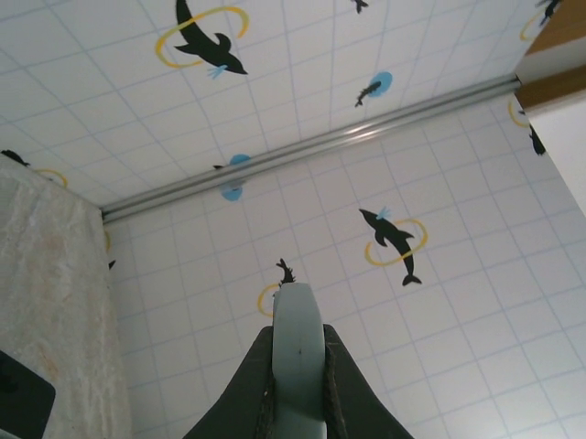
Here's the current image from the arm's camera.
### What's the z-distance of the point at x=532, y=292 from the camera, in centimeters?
The point at x=532, y=292 sits about 68.6 cm away.

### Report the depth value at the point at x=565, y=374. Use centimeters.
It's about 64.3 cm away.

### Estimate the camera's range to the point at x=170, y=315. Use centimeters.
It's roughly 72.8 cm from the lens.

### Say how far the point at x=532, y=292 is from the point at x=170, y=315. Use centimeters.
That's roughly 71.5 cm.

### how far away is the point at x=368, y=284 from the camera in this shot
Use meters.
Looks like 0.715 m.

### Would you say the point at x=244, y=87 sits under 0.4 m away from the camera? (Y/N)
N

